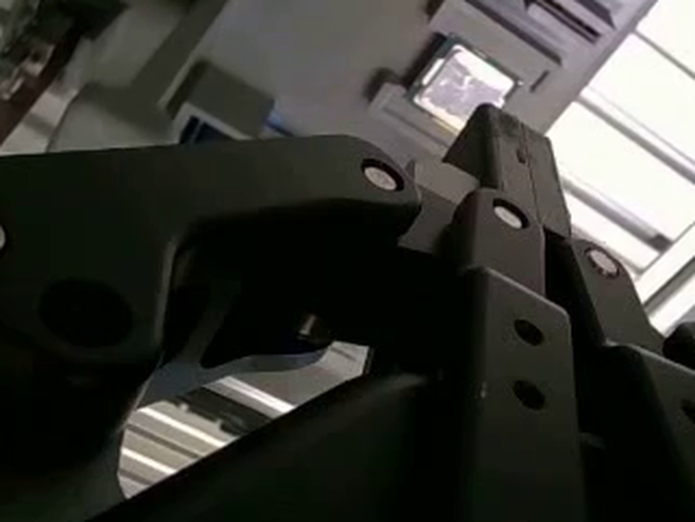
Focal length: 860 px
> quick q: pixel column 268, row 162 under 0.23 m from the cam?
Yes
> From the camera, how far is pixel column 55, row 46?
0.327 m
> Which one is closer to the lens, pixel column 580, row 83 or pixel column 216, row 473, in this image?
Pixel column 216, row 473
> Find the distance between pixel column 233, row 207 and the camera.
0.095 m
